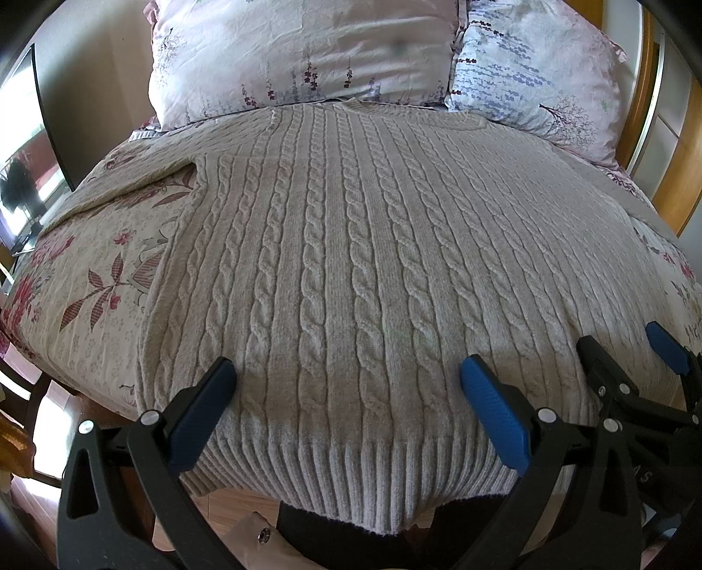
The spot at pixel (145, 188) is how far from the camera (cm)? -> ~22.6 centimetres
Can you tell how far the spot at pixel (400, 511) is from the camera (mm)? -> ~80 millimetres
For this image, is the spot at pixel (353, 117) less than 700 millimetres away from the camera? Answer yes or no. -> Yes
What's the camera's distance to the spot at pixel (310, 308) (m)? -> ~0.128 metres
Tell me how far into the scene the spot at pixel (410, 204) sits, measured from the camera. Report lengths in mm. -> ~176 millimetres
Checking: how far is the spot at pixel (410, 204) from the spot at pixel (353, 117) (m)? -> ~0.205 metres
